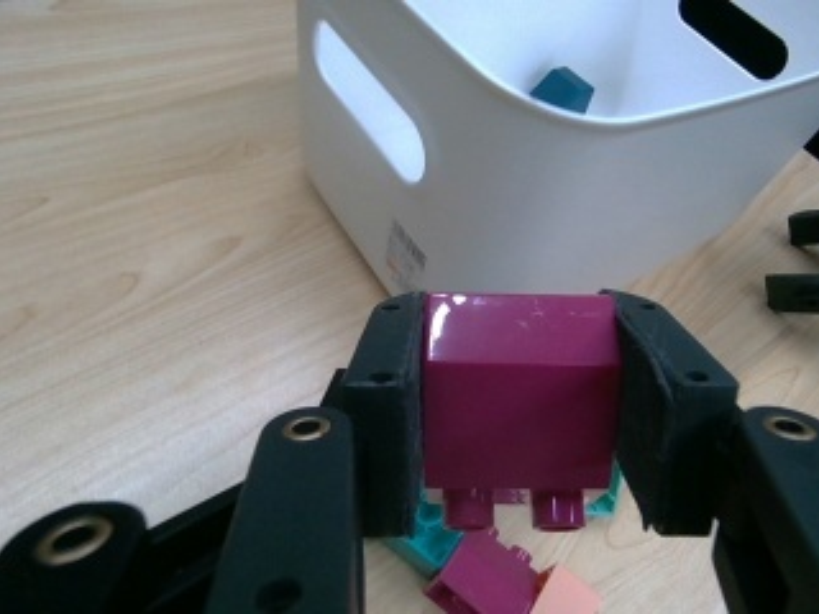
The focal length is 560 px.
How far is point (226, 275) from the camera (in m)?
0.271
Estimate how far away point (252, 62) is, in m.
0.368
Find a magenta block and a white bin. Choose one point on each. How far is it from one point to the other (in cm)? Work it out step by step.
Magenta block: pixel (520, 377), depth ~ 9.1 cm
White bin: pixel (492, 193), depth ~ 18.0 cm
Difference in the image plane ~ 4.8 cm
Depth difference = 18.0 - 9.1 = 8.9 cm
Distance = sqrt(difference in the image plane**2 + depth difference**2) = sqrt(4.8**2 + 8.9**2) = 10.1 cm
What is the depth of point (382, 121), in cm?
33.8
